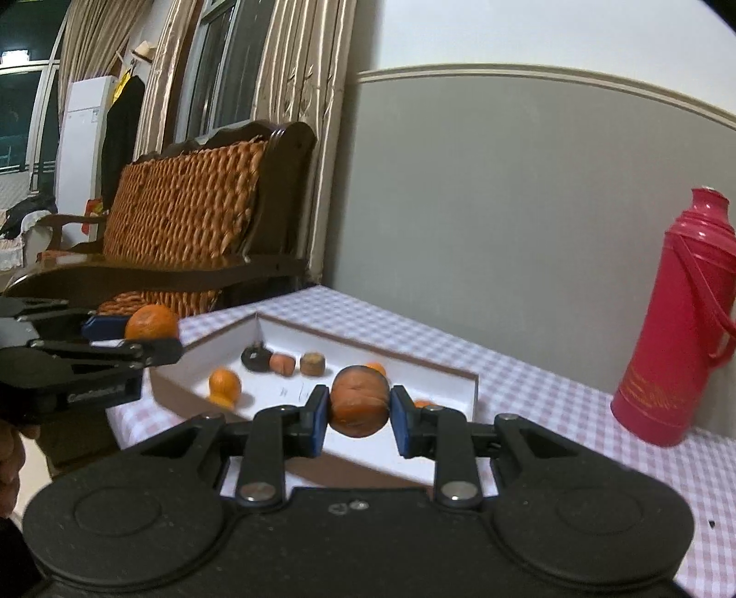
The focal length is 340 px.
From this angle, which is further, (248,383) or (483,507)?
(248,383)

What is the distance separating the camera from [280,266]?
0.77 meters

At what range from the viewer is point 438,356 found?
558 millimetres

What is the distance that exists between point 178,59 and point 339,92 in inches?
63.78

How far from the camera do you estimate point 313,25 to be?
27.36 inches

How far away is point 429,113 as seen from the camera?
2.101 feet

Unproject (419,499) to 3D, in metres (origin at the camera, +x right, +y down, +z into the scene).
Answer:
(0.011, 0.035, 0.055)

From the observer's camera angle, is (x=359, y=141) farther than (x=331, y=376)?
Yes

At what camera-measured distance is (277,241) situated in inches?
31.71

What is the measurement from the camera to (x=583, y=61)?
42.1 centimetres

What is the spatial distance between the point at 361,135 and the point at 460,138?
0.26 meters

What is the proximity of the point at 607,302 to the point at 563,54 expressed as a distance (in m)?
0.50

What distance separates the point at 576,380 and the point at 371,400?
0.58m

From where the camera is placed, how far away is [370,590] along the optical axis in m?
0.04

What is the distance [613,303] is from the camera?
0.48 metres

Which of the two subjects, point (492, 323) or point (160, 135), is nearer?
point (492, 323)

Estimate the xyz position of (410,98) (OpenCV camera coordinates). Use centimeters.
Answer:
(11.6, -47.8, 66.0)

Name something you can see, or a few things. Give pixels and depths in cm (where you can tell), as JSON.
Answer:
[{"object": "reddish fruit", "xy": [282, 363], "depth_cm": 42.4}, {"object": "red thermos", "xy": [676, 331]}, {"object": "dark round fruit", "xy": [255, 358], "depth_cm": 42.3}, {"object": "wrinkled orange-brown fruit", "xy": [360, 407], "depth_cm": 13.1}]
